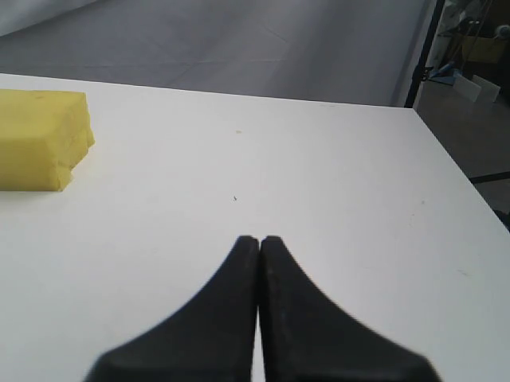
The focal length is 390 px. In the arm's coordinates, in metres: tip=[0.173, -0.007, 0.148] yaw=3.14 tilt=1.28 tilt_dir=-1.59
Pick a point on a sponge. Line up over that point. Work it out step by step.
Sponge: at (40, 139)
Where the gripper would land: below the picture
Gap right in the picture ≈ -0.195 m
Gap up in the picture ≈ 0.251 m
Picture right, in the arm's axes = (cos(yaw), sin(yaw)) = (cos(3.14), sin(3.14)) = (-1.000, 0.002)
Picture up, in the arm's axes = (-sin(yaw), cos(yaw)) = (-0.002, -1.000)
Move = gap right * picture right + gap up * picture up = -0.195 * (-1.000, 0.002) + 0.251 * (-0.002, -1.000) = (0.194, -0.251) m
Target = tip + move = (0.173, -0.007) + (0.194, -0.251) = (0.367, -0.258) m
Distance to move = sqrt(0.194^2 + (-0.251)^2) = 0.317 m
Lined up already (within 0.02 m)? 0.317 >= 0.02, so no
